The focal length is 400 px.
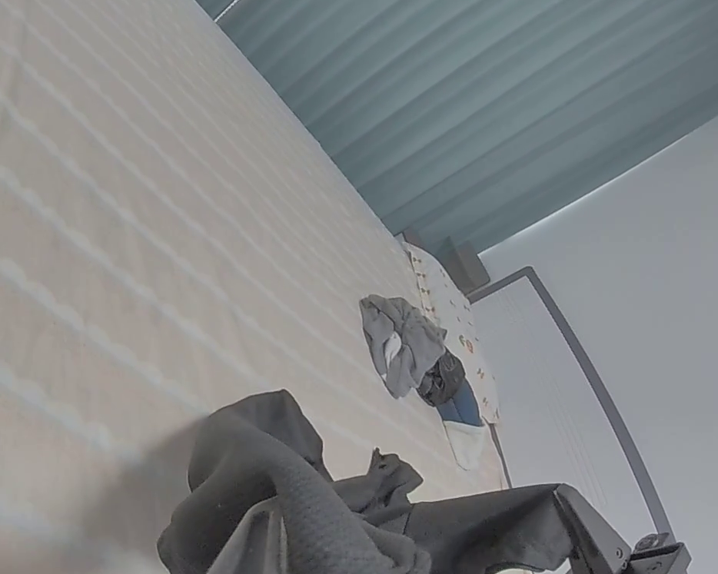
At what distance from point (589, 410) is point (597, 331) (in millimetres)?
342

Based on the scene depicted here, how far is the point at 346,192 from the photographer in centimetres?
135.3

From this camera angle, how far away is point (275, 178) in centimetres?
81.6

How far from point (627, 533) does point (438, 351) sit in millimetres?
842

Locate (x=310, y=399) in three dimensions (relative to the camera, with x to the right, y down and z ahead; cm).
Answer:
(-6.3, 15.0, 51.5)

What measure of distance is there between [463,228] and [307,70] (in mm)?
1105

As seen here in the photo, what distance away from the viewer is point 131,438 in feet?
0.849

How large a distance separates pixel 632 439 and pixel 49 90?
1.621 m

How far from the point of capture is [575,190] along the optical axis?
1.975 meters

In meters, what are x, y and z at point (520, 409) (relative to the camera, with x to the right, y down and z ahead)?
(0.609, 0.445, 1.416)

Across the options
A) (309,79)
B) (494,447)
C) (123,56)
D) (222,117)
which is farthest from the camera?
(309,79)

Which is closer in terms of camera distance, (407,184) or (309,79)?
(309,79)

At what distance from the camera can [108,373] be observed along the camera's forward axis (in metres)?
0.268

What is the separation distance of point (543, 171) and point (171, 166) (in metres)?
1.883

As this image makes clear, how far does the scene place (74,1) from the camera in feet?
1.488

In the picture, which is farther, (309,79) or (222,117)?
(309,79)

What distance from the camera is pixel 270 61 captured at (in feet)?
4.864

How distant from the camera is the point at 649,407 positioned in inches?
45.39

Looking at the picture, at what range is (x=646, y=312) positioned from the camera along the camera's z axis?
54.45 inches

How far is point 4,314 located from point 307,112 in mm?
1626

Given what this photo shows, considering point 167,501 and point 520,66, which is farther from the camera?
point 520,66

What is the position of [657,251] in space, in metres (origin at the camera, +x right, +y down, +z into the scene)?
(1.279, -0.157, 1.514)

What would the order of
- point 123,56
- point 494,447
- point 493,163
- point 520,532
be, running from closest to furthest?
point 520,532, point 123,56, point 494,447, point 493,163
